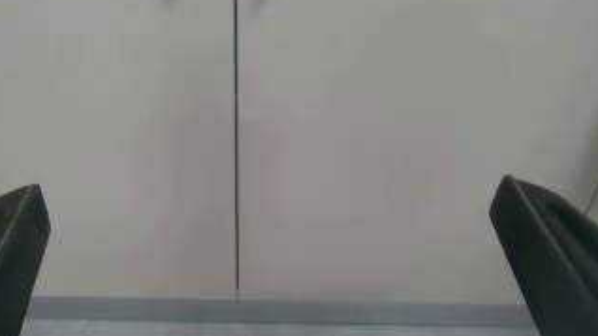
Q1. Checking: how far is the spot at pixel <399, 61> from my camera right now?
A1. 0.619 m

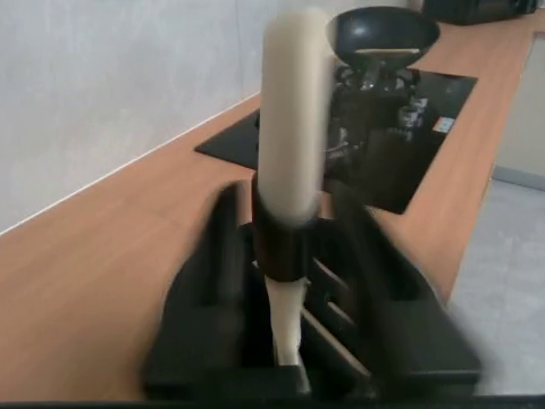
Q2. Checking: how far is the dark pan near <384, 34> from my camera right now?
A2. 1.003 m

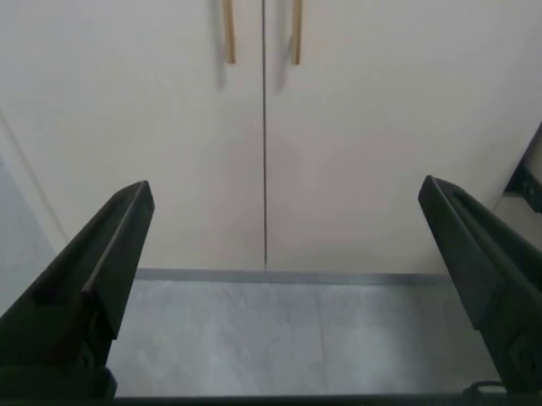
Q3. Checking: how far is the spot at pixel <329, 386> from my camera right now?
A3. 0.740 m

